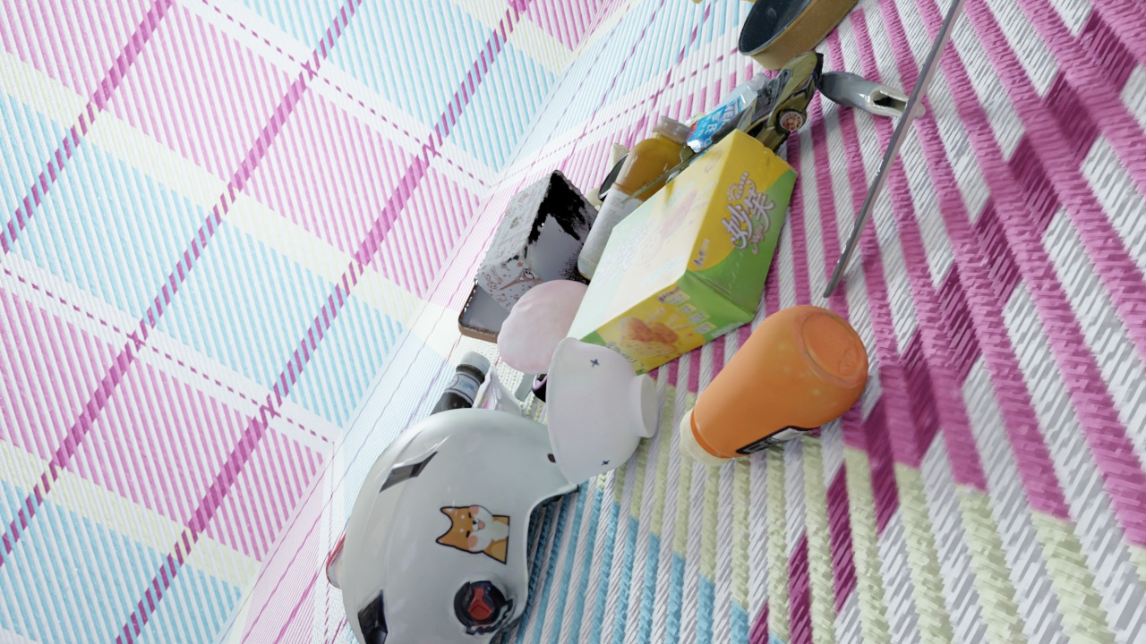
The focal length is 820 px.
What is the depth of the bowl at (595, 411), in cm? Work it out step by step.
Endpoints: (577, 339), (578, 484)
True size ≈ 11.5 cm
Size in pixels = √((578 - 577)² + (484 - 339)²) = 145 px
Depth = focal length × true size / size in pixels = 820 × 11.5 / 145 = 65.0 cm
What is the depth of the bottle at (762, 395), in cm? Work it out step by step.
Endpoints: (833, 311), (705, 464)
True size ≈ 12.0 cm
Size in pixels = √((833 - 705)² + (464 - 311)²) = 199 px
Depth = focal length × true size / size in pixels = 820 × 12.0 / 199 = 49.4 cm
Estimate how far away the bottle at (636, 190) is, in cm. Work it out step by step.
Endpoints: (684, 124), (578, 270)
True size ≈ 19.3 cm
Size in pixels = √((684 - 578)² + (270 - 124)²) = 180 px
Depth = focal length × true size / size in pixels = 820 × 19.3 / 180 = 87.9 cm
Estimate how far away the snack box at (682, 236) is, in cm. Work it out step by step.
Endpoints: (738, 130), (637, 370)
True size ≈ 22.7 cm
Size in pixels = √((738 - 637)² + (370 - 130)²) = 260 px
Depth = focal length × true size / size in pixels = 820 × 22.7 / 260 = 71.6 cm
